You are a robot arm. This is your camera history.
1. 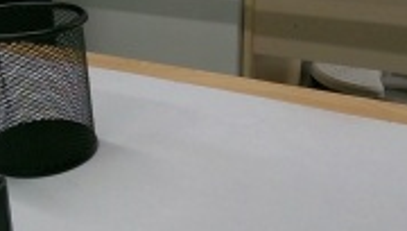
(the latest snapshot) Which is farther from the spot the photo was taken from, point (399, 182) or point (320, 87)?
point (320, 87)
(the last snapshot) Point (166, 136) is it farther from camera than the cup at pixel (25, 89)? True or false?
true
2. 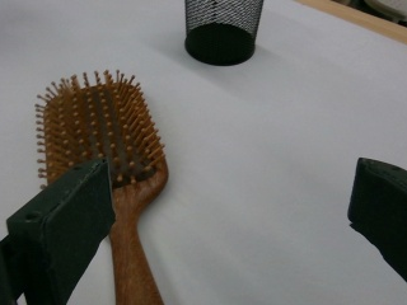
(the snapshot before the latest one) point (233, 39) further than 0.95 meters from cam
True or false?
true
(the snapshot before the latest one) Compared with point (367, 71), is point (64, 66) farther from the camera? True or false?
false
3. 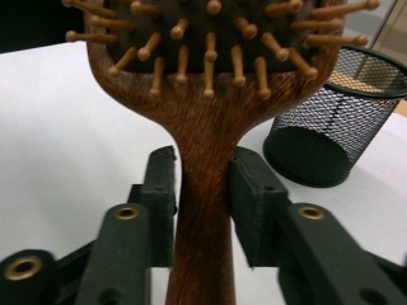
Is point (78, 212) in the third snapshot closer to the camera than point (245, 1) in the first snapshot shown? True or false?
true
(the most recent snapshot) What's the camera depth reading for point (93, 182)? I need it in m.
0.230 meters
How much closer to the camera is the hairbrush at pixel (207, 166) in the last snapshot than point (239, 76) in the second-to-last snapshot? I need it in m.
0.204 meters
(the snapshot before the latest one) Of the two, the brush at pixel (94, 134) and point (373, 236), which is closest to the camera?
point (373, 236)
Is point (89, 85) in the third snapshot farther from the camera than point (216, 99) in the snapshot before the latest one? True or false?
true
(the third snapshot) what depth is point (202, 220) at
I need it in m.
0.090 meters
